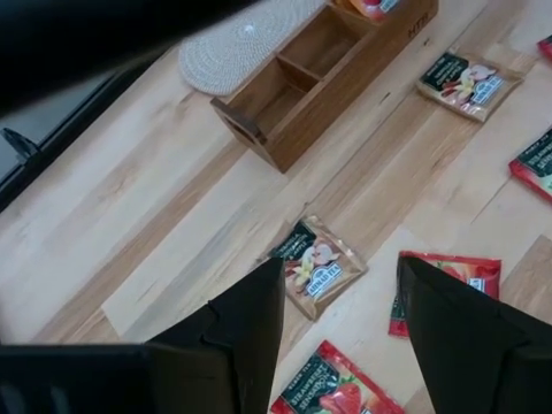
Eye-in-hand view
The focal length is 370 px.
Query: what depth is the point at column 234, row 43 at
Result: 46.6 cm
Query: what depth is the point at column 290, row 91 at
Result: 39.7 cm
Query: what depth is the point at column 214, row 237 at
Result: 36.9 cm
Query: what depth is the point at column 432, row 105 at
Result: 33.9 cm
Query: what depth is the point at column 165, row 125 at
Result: 46.0 cm
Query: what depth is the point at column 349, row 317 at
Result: 28.9 cm
